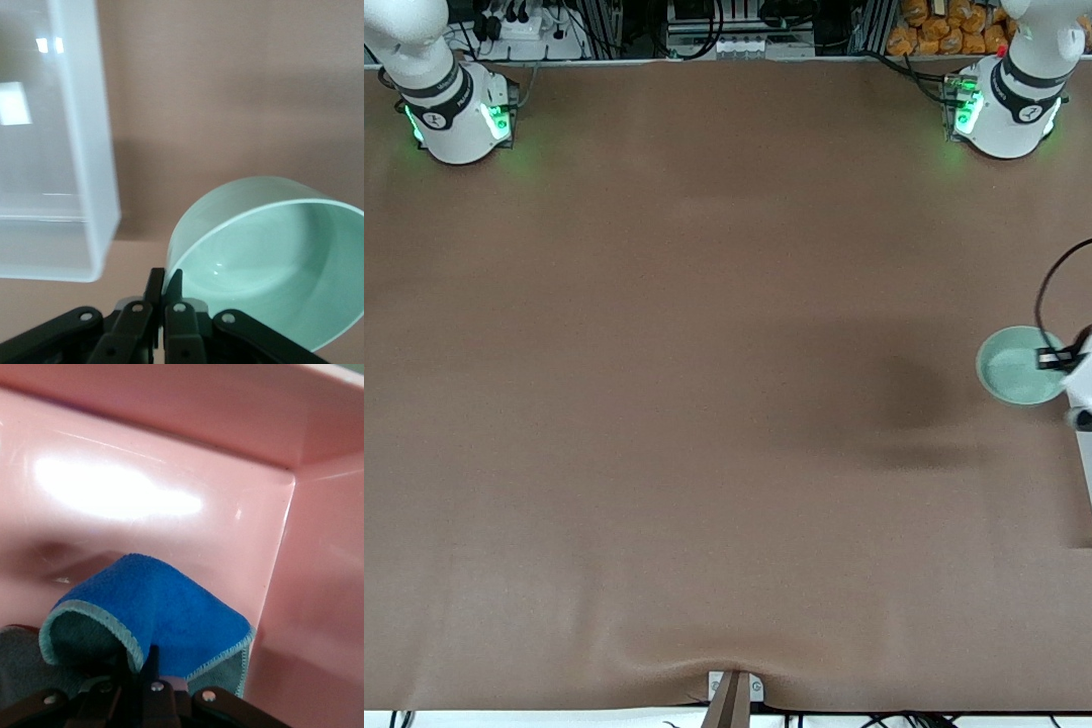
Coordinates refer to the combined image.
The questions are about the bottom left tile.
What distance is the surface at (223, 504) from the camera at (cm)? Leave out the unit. 21.2
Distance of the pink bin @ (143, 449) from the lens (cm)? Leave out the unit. 19.4
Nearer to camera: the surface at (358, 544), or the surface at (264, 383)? surface at (264, 383)
